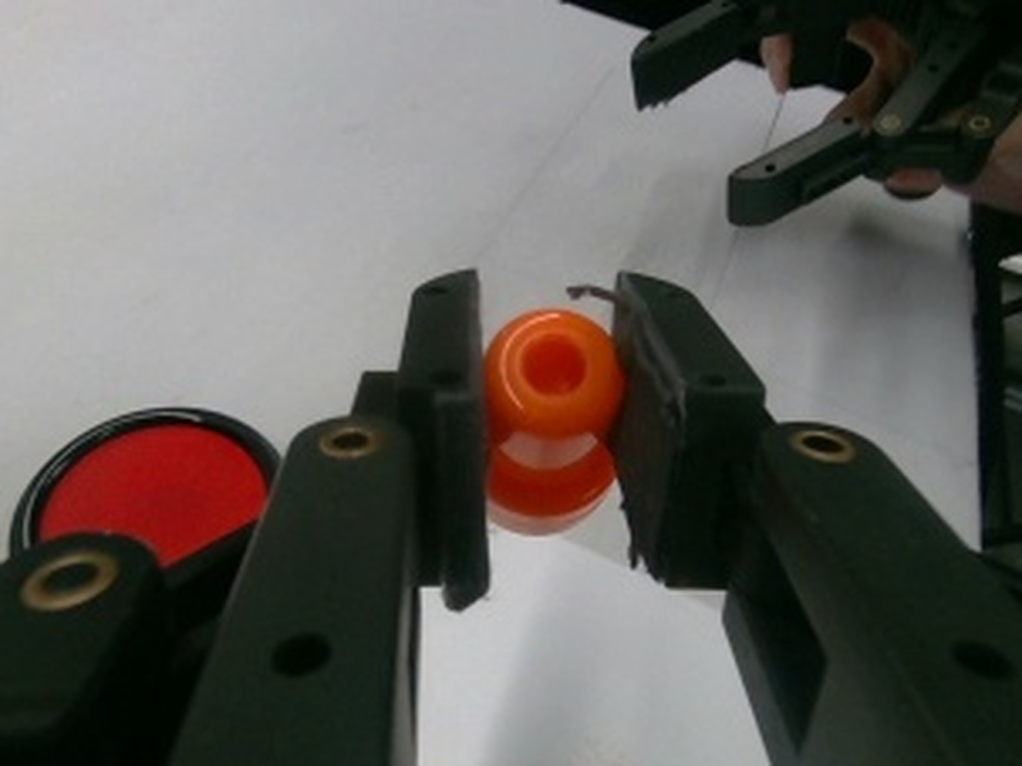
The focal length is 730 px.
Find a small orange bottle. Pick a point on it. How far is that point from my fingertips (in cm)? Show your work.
Where the fingertips would meet: at (528, 373), depth ≈ 10.8 cm
Small orange bottle: at (551, 366), depth ≈ 10.8 cm
Forward = object depth − fingertip depth = 10.8 − 10.8 = 0.0 cm
Right of the fingertips ≈ 0.3 cm
Down from the fingertips ≈ -0.1 cm
Distance = √(forward² + right² + down²) = √(0.0² + 0.3² + (-0.1)²) = 0.3 cm
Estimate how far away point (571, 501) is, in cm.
11.0
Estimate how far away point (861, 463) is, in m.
0.074
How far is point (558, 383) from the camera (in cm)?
10.8
